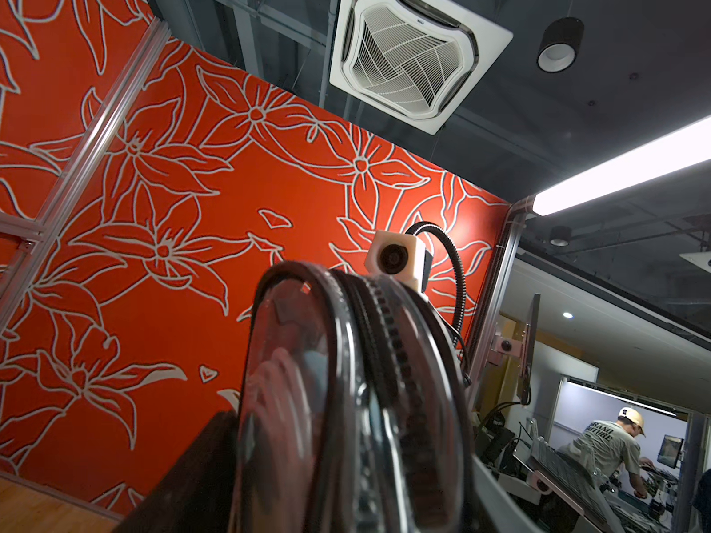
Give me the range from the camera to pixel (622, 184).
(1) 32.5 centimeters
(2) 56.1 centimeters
2
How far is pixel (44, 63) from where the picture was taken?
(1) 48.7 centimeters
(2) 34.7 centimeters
1
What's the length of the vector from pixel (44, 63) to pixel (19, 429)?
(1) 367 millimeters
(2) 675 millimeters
2
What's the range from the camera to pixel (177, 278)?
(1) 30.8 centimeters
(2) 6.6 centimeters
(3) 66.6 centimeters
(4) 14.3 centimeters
3
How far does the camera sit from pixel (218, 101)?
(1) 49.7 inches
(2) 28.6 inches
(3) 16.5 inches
2
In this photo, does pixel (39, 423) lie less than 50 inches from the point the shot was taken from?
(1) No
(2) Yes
2
